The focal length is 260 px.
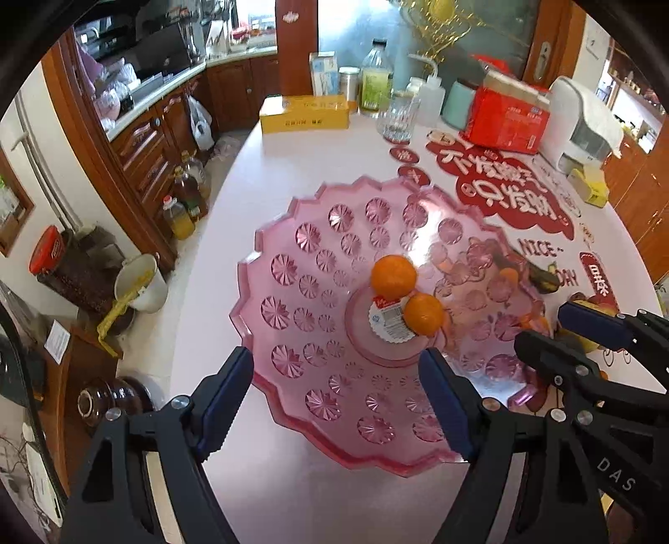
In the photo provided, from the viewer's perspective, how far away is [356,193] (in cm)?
26.2

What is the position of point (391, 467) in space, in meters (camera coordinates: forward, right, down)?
(0.126, 0.036, 0.113)

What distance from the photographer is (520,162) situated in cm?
46.2

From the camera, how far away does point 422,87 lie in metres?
0.427

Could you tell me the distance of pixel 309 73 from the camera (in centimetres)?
46.2

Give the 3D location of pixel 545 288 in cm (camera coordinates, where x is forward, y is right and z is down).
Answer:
(24.8, 27.4, 0.6)

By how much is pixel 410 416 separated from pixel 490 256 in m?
0.179

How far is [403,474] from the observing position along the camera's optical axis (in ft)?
0.397

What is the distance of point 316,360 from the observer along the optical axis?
206 mm

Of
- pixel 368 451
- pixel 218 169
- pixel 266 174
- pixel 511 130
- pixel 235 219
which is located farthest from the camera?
pixel 218 169

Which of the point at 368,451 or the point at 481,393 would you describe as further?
the point at 481,393

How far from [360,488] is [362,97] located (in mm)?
673

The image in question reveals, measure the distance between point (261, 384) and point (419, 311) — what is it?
0.146 meters

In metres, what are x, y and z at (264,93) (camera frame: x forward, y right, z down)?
(1.515, -0.518, -1.452)

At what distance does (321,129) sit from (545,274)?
0.472m

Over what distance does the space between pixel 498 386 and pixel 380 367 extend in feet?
0.358

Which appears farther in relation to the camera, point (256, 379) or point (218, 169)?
point (218, 169)

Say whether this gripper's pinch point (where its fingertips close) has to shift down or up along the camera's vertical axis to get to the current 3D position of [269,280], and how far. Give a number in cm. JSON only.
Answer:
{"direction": "up", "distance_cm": 3.7}

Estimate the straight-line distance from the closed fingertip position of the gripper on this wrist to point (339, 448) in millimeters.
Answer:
67

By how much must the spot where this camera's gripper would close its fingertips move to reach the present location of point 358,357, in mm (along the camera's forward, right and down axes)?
(99, 24, 33)

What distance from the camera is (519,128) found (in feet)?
1.361

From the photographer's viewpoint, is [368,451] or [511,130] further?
[511,130]

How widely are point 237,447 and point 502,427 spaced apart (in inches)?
8.43

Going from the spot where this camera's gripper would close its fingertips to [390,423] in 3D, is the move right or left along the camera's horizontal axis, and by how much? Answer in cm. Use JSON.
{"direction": "right", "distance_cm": 4.3}

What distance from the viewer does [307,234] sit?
0.814 feet

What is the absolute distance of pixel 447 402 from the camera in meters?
0.079

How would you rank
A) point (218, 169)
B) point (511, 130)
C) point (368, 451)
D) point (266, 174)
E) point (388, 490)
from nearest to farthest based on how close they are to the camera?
point (368, 451), point (388, 490), point (266, 174), point (511, 130), point (218, 169)
